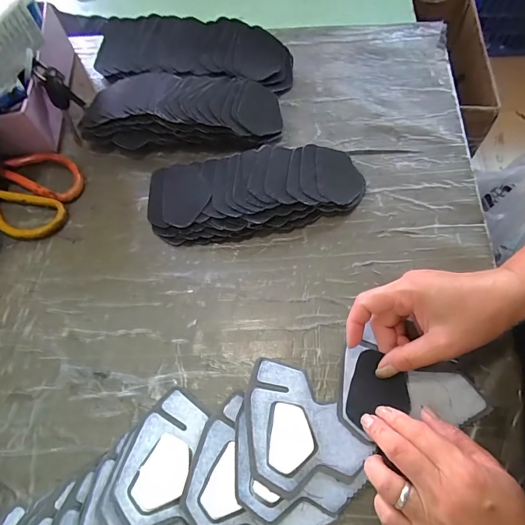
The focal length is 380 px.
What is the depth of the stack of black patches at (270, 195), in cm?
38.9
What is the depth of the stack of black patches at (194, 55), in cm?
44.2
